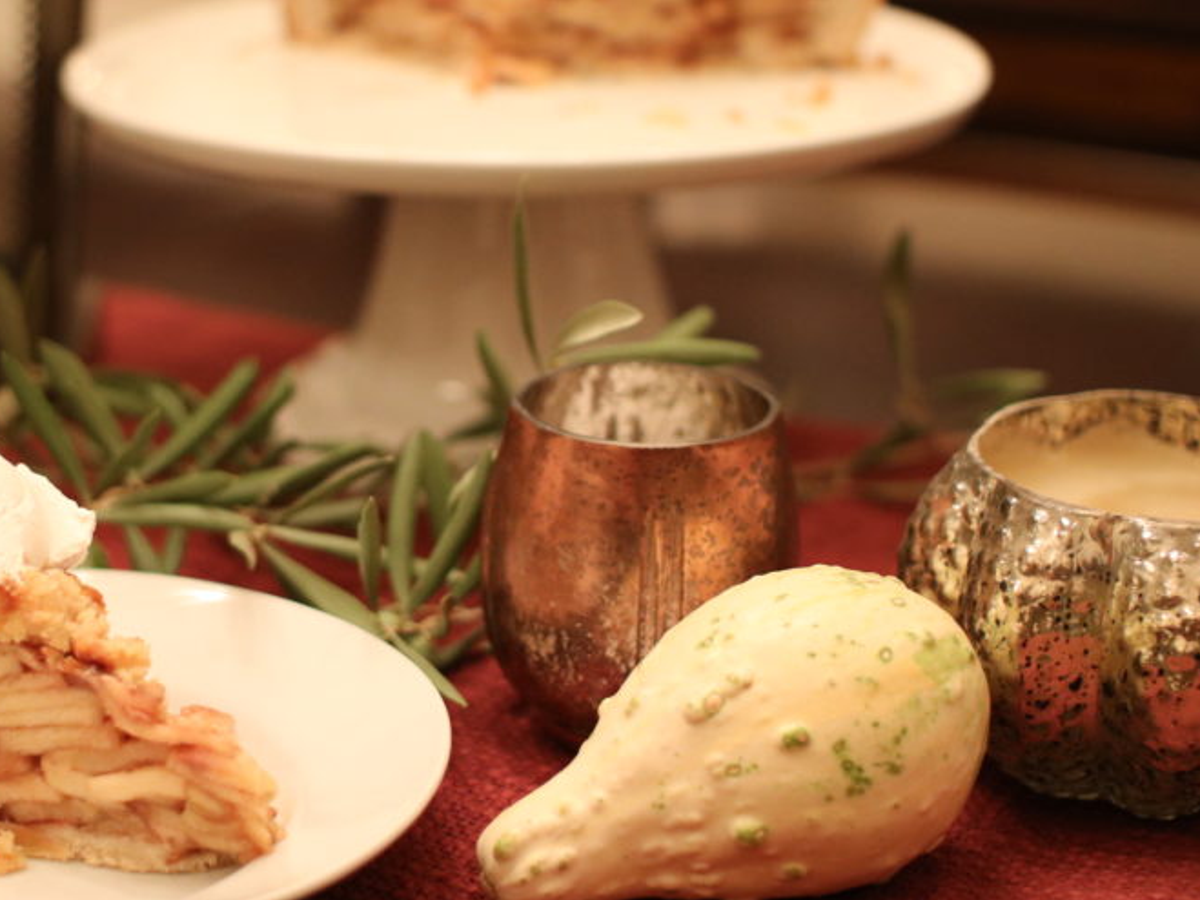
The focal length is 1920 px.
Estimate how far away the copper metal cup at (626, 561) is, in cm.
65.1
